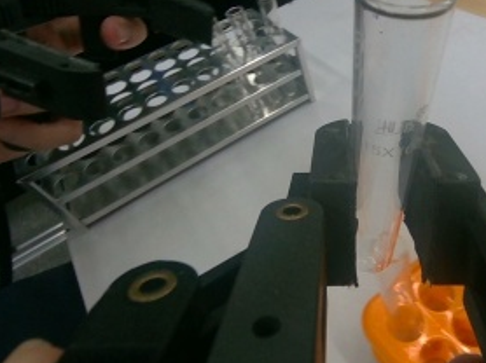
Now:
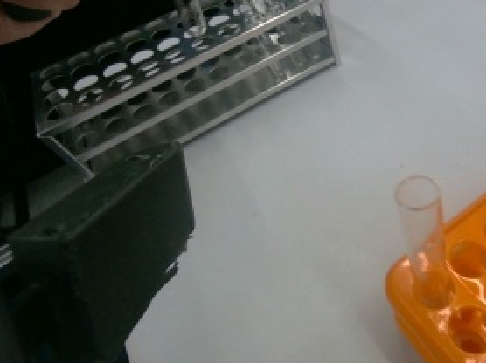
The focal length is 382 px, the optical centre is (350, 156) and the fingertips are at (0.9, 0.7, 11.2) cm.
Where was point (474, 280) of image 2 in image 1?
[441, 312]
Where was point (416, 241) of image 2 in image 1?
[388, 286]
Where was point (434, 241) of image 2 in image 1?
[403, 285]
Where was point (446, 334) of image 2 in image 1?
out of view
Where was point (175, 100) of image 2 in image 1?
[155, 140]
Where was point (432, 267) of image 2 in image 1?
[403, 303]
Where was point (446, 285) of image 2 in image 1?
[416, 318]
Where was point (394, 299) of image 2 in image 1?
[370, 335]
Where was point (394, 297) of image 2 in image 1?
[370, 333]
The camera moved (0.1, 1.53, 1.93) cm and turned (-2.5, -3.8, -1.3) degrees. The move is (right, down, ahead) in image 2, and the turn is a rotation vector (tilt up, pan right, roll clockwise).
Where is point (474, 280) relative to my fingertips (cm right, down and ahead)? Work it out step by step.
Same point in image 1: (441, 312)
Lens distortion: small
Without the rotation = (441, 312) rotated by (2.5, 3.8, 1.3) degrees = (463, 298)
Disparity in y = 298 - 280 = 18 px
Pixels from centre = 298 - 156 = 142 px
Depth = (focal length × move down - pixels from centre × move ahead) / disparity = (382 × 1.53 - 142 × 1.93) / 18 = (584.46 - 274.06) / 18 = 310.4 / 18 = 17.2 cm
Right of the camera = (x - centre x) × depth / focal length = (474 - 350) × 17.2 / 382 = 5.6 cm
Down from the camera = (y - centre y) × depth / focal length = (280 - 156) × 17.2 / 382 = 5.6 cm
Offset = (right, down, depth) - fingertips = (5.6, 5.6, 17.2) - (0.9, 0.7, 11.2) = (4.7, 4.9, 6.0) cm
Would the fingertips close on that exact spot? no
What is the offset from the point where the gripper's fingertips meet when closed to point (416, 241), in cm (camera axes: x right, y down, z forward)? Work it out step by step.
Same point in image 1: (388, 286)
Lens distortion: small
Without the rotation = (388, 286) rotated by (2.5, 3.8, 1.3) degrees = (410, 270)
Disparity in y = 270 - 241 = 29 px
Pixels from centre = 270 - 156 = 114 px
Depth = (focal length × move down - pixels from centre × move ahead) / disparity = (382 × 1.53 - 114 × 1.93) / 29 = (584.46 - 220.02) / 29 = 364.44 / 29 = 12.6 cm
Right of the camera = (x - centre x) × depth / focal length = (416 - 350) × 12.6 / 382 = 2.2 cm
Down from the camera = (y - centre y) × depth / focal length = (241 - 156) × 12.6 / 382 = 2.8 cm
Offset = (right, down, depth) - fingertips = (2.2, 2.8, 12.6) - (0.9, 0.7, 11.2) = (1.3, 2.1, 1.4) cm
Would the fingertips close on that exact spot? no
